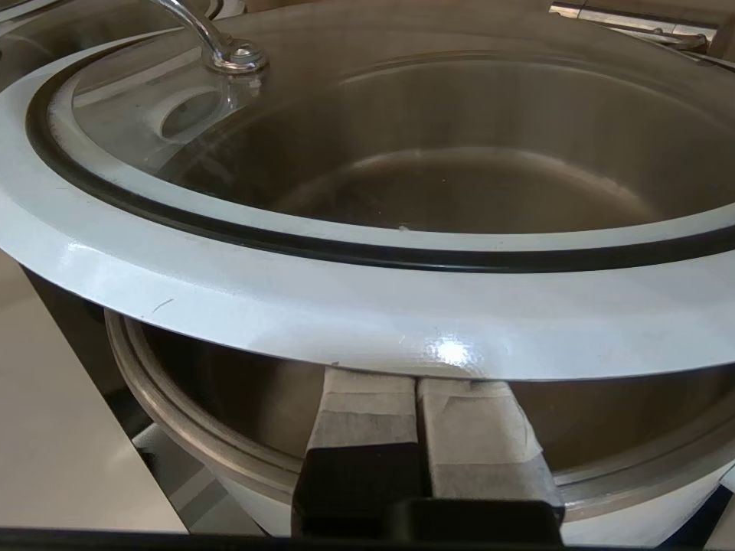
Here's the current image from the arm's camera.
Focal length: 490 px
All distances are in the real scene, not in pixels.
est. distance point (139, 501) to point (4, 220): 20 cm
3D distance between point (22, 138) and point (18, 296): 34 cm
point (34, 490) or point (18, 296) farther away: point (18, 296)
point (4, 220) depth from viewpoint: 12 cm
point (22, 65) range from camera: 49 cm
